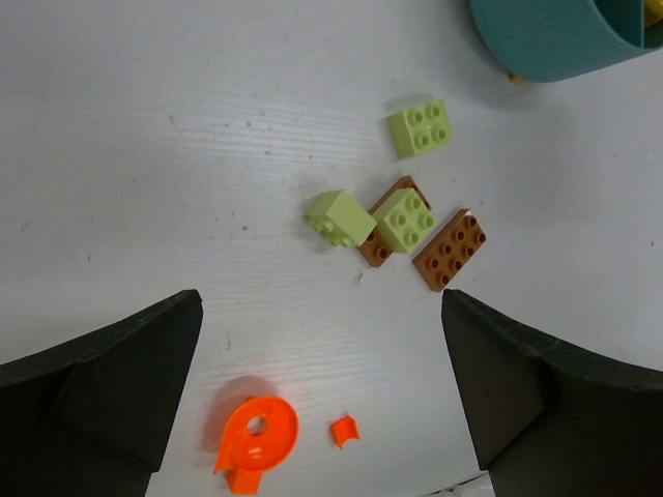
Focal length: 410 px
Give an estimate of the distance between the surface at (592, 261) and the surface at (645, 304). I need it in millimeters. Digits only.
119
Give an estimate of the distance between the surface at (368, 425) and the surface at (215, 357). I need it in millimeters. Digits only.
127
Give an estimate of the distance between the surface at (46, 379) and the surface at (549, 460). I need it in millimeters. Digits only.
94
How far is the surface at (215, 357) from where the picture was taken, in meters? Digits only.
0.246
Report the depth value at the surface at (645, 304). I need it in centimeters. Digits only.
45.8
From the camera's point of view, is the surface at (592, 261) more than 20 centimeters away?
yes
